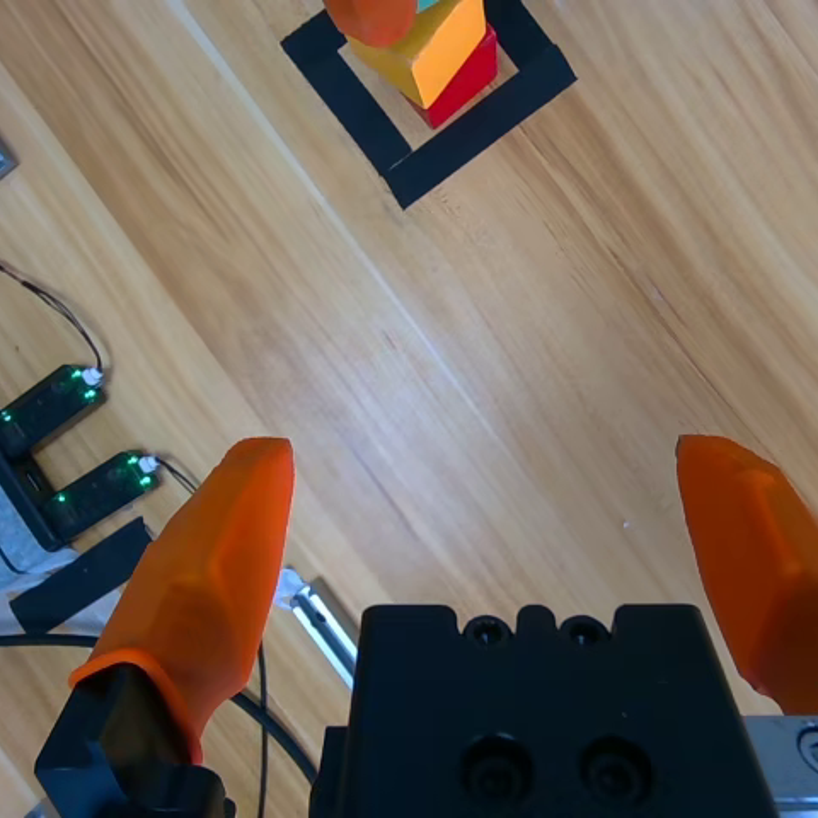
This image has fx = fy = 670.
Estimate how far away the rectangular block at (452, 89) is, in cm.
28.6
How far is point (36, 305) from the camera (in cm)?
33.9
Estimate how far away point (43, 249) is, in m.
0.34
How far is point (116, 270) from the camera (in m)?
0.34
